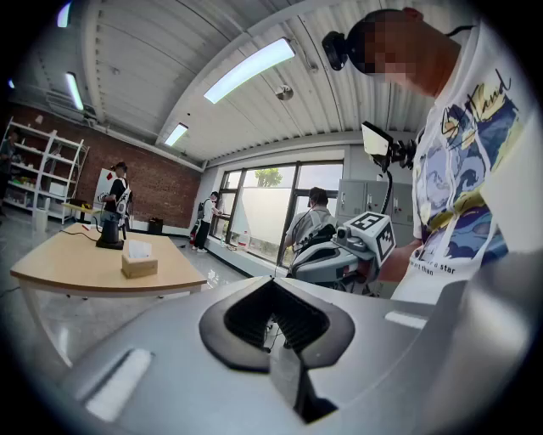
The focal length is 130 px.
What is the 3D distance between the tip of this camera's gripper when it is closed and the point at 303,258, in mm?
112

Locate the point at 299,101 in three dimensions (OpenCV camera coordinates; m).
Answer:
(0.402, -1.602, 1.433)

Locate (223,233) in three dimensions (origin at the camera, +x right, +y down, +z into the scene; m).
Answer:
(-1.402, 0.532, 3.604)

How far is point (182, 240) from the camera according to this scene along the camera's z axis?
3673mm

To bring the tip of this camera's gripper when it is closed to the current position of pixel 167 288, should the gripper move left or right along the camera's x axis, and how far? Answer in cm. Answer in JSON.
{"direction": "left", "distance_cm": 51.1}

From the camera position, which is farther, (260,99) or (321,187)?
(321,187)

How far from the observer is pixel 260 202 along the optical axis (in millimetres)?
2981

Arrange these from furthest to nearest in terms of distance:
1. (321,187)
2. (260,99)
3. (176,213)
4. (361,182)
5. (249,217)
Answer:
(176,213), (249,217), (321,187), (260,99), (361,182)

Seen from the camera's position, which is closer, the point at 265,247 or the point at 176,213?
the point at 265,247

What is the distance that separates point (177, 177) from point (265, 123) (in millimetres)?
3449

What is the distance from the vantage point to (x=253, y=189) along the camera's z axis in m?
3.186

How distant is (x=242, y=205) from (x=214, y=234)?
4.844ft

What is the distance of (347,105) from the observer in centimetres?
127.5

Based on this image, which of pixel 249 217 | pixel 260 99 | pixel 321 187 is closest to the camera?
pixel 260 99

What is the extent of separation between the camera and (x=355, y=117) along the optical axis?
1.415 metres

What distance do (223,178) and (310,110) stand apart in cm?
328.7

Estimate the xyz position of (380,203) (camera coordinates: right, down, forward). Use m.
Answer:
(1.156, -0.123, 1.114)

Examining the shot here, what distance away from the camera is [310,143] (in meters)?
2.064

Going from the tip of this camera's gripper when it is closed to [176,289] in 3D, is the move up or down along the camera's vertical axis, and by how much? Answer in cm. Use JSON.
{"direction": "down", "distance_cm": 32.3}

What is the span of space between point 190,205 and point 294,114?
425.9 centimetres

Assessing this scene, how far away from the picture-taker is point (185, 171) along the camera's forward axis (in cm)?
381.2

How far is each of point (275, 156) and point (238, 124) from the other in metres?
0.993

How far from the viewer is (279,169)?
2850 millimetres

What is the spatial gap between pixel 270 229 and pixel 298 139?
1.896 meters

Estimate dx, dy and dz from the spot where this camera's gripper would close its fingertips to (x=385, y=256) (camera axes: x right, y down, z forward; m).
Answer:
(0.185, 0.016, 0.058)

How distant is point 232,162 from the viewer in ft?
11.364

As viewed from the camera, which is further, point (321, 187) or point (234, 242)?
point (234, 242)
